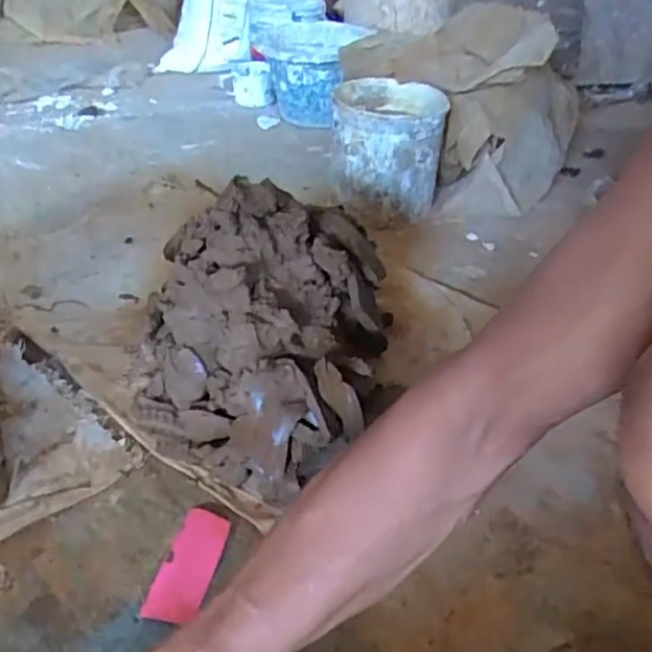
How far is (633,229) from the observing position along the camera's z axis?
28.5 centimetres

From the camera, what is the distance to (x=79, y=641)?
52.3cm

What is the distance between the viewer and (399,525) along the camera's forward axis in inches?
14.58

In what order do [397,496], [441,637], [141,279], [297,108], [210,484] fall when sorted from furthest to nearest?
[297,108], [141,279], [210,484], [441,637], [397,496]

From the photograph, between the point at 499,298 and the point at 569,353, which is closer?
the point at 569,353

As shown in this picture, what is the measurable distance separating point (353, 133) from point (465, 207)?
22.6 centimetres

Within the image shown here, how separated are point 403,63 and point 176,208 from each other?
437mm

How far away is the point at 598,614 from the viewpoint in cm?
55.2

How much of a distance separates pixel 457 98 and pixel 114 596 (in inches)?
32.79

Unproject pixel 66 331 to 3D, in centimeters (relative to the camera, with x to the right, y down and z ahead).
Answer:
(-31.3, 0.7, 80.4)

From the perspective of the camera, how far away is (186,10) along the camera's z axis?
1543 mm

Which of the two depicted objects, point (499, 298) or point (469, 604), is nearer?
point (469, 604)

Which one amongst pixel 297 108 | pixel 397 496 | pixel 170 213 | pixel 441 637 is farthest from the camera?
pixel 297 108

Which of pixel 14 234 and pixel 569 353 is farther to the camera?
pixel 14 234

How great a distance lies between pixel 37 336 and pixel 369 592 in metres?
0.563

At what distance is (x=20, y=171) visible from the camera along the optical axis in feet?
3.813

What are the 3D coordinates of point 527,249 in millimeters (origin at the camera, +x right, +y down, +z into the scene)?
(298, -114, 988)

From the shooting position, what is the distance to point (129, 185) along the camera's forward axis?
1.170m

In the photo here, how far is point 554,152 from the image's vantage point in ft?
3.654

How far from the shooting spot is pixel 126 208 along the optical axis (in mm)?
1064

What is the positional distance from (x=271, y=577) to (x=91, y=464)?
0.352m

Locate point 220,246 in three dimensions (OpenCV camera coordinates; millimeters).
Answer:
(-102, -78, 648)

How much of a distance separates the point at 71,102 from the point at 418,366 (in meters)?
1.083
